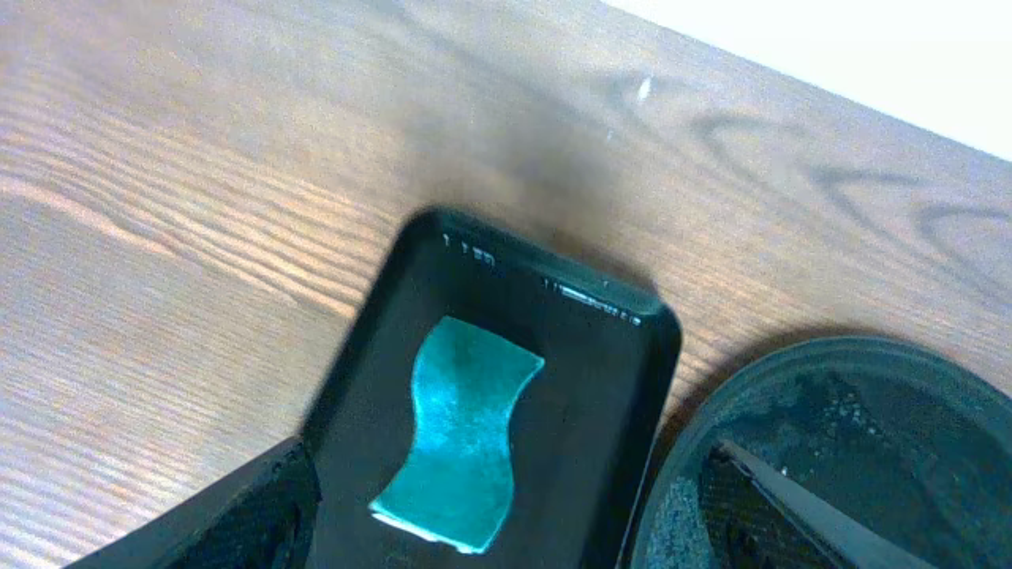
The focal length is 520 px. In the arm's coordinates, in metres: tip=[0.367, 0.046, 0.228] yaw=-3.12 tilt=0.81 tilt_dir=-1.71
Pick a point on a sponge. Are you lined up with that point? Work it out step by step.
Sponge: pixel (459, 435)
Spot straight below the gripper: (446, 466)
Offset right in the picture ≈ 0.006 m
Offset up in the picture ≈ 0.017 m
Picture right, in the arm's axes = (cos(yaw), sin(yaw)) = (cos(-3.12), sin(-3.12)) = (-1.000, -0.022)
Picture up, in the arm's axes = (-sin(yaw), cos(yaw)) = (0.022, -1.000)
Move = offset right × picture right + offset up × picture up = 0.006 × (-1.000, -0.022) + 0.017 × (0.022, -1.000) = (-0.006, -0.017) m
Goal = tip + move = (0.367, 0.046) + (-0.006, -0.017) = (0.361, 0.029) m
Distance to move = √((-0.006)² + (-0.017)²) = 0.018 m
Lined up (within 0.02 m)? 0.018 < 0.02, so yes
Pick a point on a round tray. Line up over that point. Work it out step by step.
Round tray: pixel (837, 459)
Spot straight below the gripper: (446, 466)
Offset right in the picture ≈ 0.266 m
Offset up in the picture ≈ 0.006 m
Picture right, in the arm's axes = (cos(yaw), sin(yaw)) = (cos(-3.12), sin(-3.12)) = (-1.000, -0.022)
Picture up, in the arm's axes = (-sin(yaw), cos(yaw)) = (0.022, -1.000)
Move = offset right × picture right + offset up × picture up = 0.266 × (-1.000, -0.022) + 0.006 × (0.022, -1.000) = (-0.266, -0.012) m
Goal = tip + move = (0.367, 0.046) + (-0.266, -0.012) = (0.101, 0.034) m
Distance to move = √((-0.266)² + (-0.012)²) = 0.266 m
Lined up to begin with (within 0.02 m)? 0.266 ≥ 0.02, so no
